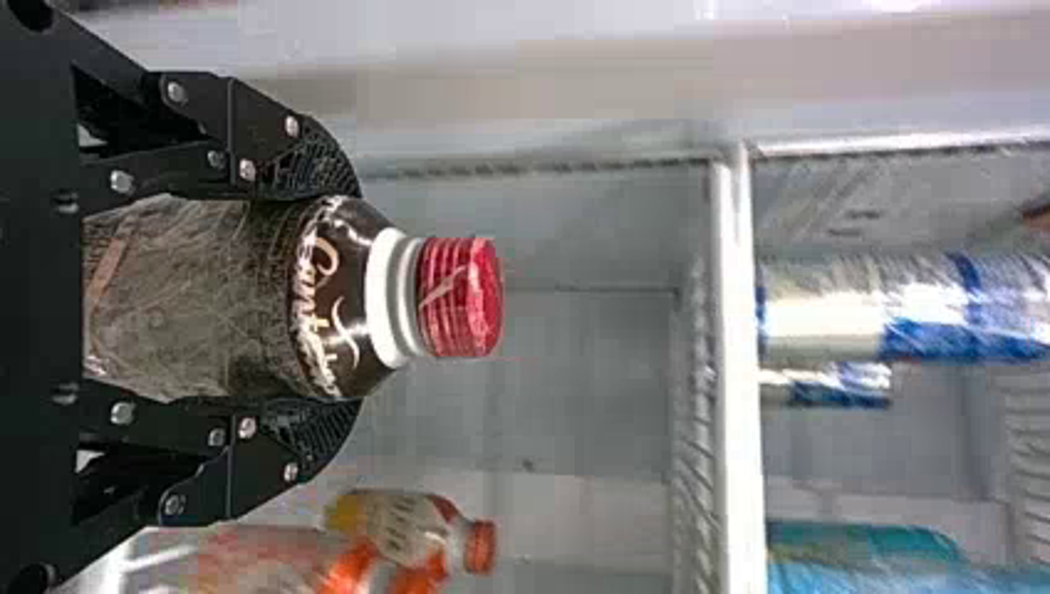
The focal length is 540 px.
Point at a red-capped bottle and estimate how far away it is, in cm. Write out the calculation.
Position in the image: (256, 298)
Edge pixels: (293, 204), (293, 392)
Apparent span = 392 − 204 = 188 px
Actual span ≈ 5.2 cm
Distance = focal length × actual span / apparent span = 540 × 5.2 / 188 = 14.9 cm
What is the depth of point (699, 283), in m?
0.374
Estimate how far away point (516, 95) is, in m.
0.230
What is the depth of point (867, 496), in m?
0.487
